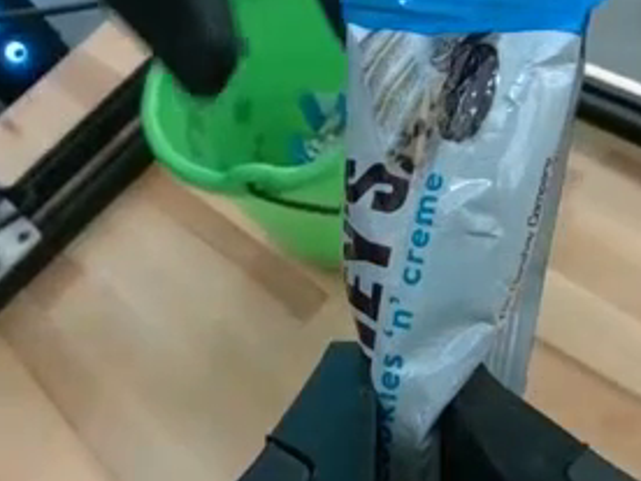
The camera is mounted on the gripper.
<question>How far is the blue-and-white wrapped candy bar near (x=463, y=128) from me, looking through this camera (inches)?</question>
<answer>Roughly 3.3in from the viewpoint.</answer>
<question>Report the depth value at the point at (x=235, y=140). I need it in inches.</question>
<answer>Maybe 18.3in.</answer>
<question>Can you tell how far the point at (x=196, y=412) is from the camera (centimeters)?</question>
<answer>45.0cm, roughly.</answer>
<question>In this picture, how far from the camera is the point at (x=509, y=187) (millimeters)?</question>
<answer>I'd estimate 86mm.</answer>
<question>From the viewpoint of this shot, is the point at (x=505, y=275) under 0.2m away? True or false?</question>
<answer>True</answer>
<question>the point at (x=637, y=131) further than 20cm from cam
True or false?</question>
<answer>True</answer>
